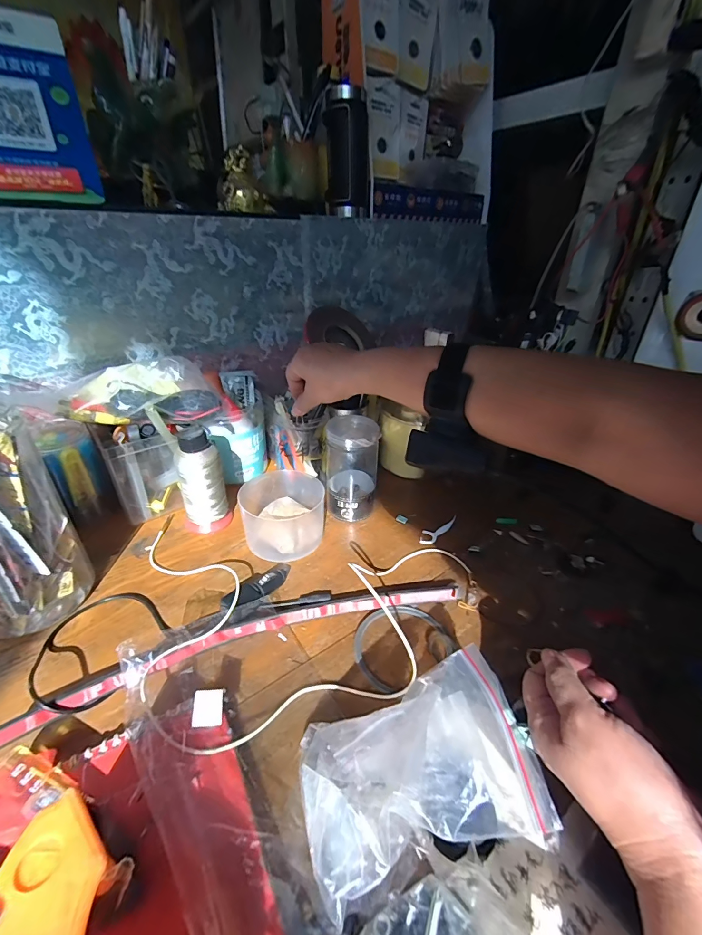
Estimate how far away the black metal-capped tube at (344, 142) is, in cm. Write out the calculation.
Edge pixels: (345, 82), (349, 217)
Physical span ≈ 20.8 cm
Span in the image = √((349 − 345)² + (217 − 82)²) = 135 px
Focal length ≈ 380 px
Depth = focal length × physical span ÷ span in the image = 380 × 20.8 ÷ 135 = 58.5 cm
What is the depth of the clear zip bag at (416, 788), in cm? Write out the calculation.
Edge pixels: (305, 829), (530, 740)
Physical span ≈ 15.1 cm
Span in the image = √((530 − 305)² + (829 − 740)²) = 242 px
Depth = focal length × physical span ÷ span in the image = 380 × 15.1 ÷ 242 = 23.7 cm
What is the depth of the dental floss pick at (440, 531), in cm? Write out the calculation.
Edge pixels: (419, 543), (456, 516)
Physical span ≈ 5.8 cm
Span in the image = √((456 − 419)² + (543 − 516)²) = 46 px
Depth = focal length × physical span ÷ span in the image = 380 × 5.8 ÷ 46 = 47.9 cm
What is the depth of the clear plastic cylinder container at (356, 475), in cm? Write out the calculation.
Edge pixels: (351, 413), (351, 523)
Physical span ≈ 14.0 cm
Span in the image = 523 − 413 = 110 px
Depth = focal length × physical span ÷ span in the image = 380 × 14.0 ÷ 110 = 48.4 cm
